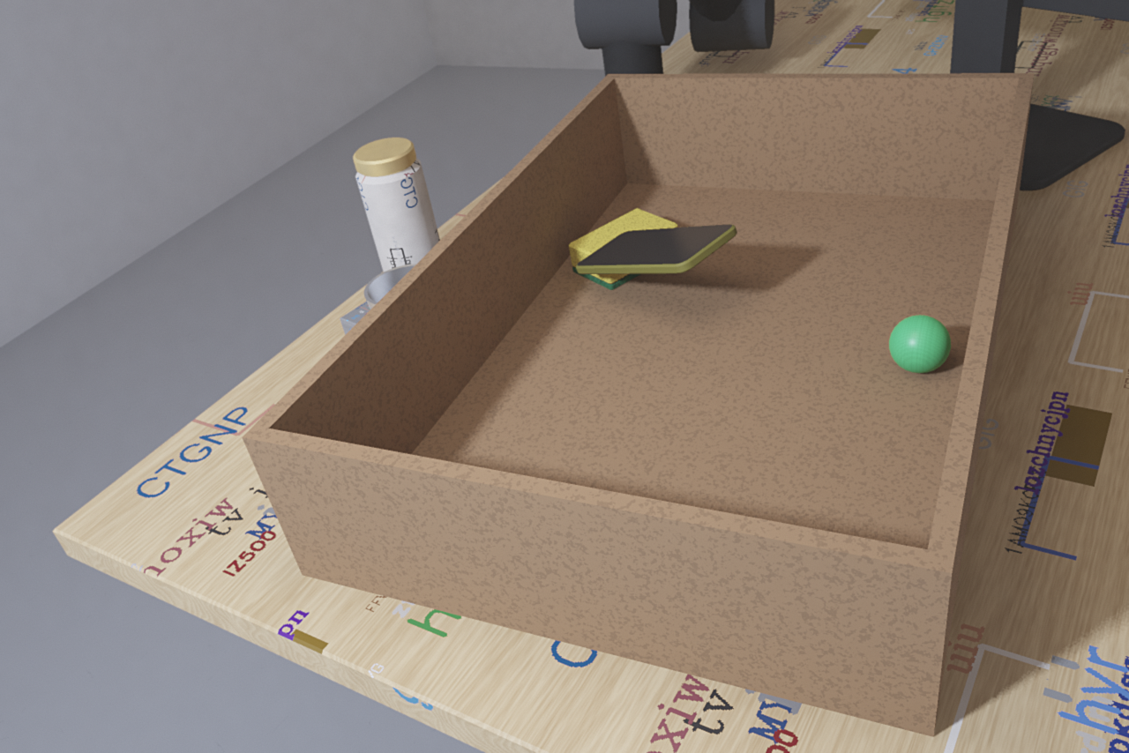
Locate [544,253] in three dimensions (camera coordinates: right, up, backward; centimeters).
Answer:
(-1.8, 11.3, -91.0)

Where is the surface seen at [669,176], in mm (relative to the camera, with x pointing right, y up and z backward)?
(111, 212, -1048)

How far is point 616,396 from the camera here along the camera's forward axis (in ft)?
2.511

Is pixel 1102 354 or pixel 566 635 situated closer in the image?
pixel 566 635

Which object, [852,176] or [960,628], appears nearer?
[960,628]

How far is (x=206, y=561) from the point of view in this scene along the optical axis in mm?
687

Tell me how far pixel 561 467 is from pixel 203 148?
2923 millimetres

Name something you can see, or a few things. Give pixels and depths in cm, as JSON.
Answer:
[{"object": "phone", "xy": [657, 250], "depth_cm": 81.0}]

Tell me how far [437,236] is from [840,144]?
39.7 cm

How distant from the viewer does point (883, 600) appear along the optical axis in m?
0.457

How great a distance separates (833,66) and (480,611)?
0.950 metres

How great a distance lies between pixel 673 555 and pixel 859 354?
1.093ft

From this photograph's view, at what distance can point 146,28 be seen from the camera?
9.821ft

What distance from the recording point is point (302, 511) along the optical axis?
0.614 meters

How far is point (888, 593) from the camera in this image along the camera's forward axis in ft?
1.486

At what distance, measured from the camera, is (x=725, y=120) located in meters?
0.985

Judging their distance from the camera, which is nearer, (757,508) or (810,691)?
(810,691)

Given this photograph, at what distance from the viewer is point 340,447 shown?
1.870 ft
